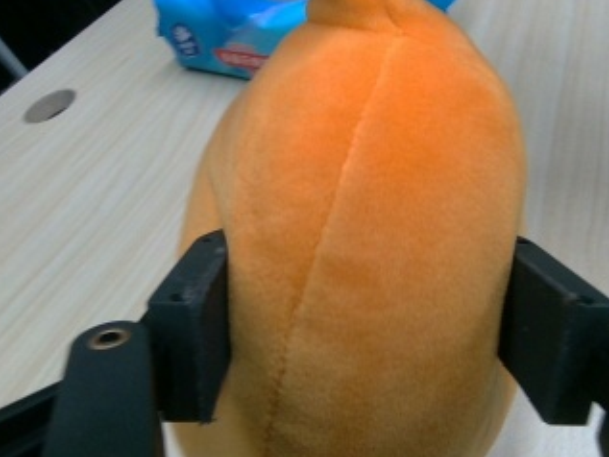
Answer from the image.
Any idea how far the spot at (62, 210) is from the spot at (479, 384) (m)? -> Approximately 0.290 m.
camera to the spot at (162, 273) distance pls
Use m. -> Roughly 0.232 m from the viewpoint.
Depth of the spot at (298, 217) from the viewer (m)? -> Somewhere near 0.079 m.
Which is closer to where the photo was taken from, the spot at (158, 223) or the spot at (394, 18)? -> The spot at (394, 18) is nearer the lens.
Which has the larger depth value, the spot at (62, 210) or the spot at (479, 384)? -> I think the spot at (62, 210).
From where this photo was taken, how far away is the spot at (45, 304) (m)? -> About 0.240 m from the camera.
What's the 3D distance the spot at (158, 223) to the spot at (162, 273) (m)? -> About 0.039 m apart.
